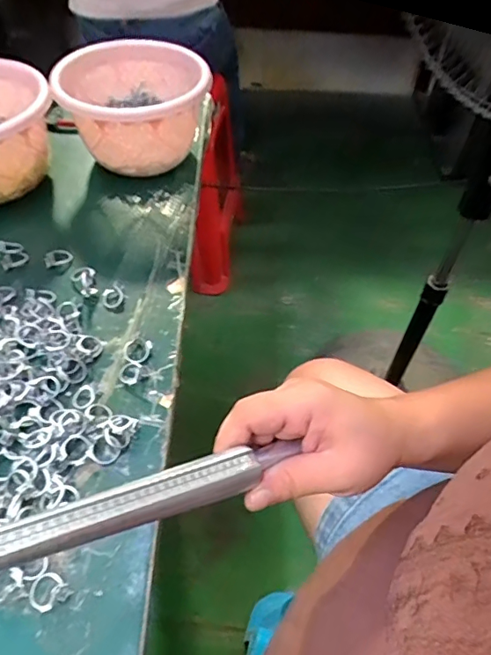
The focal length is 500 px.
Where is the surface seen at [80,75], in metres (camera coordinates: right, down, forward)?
(-0.163, -0.250, 0.494)

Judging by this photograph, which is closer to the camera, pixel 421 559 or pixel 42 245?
pixel 421 559

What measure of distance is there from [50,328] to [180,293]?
10.6cm

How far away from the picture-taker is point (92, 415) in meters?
0.343

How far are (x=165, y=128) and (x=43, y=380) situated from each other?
0.844ft

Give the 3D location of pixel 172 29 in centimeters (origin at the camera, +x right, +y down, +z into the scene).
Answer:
(-15.0, -60.7, 101.6)

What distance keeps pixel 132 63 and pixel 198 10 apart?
1.939 ft

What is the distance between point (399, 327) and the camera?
1.307 m

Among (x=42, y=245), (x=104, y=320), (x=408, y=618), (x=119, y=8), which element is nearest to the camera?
(x=408, y=618)

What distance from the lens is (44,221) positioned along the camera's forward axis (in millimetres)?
477

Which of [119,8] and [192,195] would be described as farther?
[119,8]

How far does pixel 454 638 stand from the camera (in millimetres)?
184

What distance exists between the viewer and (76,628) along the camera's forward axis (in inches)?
10.59

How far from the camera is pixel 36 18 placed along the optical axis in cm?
160.7

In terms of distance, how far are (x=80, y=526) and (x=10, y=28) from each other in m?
1.949

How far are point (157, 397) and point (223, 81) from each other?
0.998 meters

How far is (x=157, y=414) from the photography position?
1.152 feet

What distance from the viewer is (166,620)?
89.5cm

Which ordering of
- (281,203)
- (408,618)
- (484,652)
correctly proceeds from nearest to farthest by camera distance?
(484,652), (408,618), (281,203)

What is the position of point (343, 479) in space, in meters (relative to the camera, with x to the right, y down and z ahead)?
(0.054, 0.084, 0.275)

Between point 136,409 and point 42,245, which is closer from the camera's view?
point 136,409

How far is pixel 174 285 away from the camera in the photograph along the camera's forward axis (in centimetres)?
42.3

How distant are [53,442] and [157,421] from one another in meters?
0.068
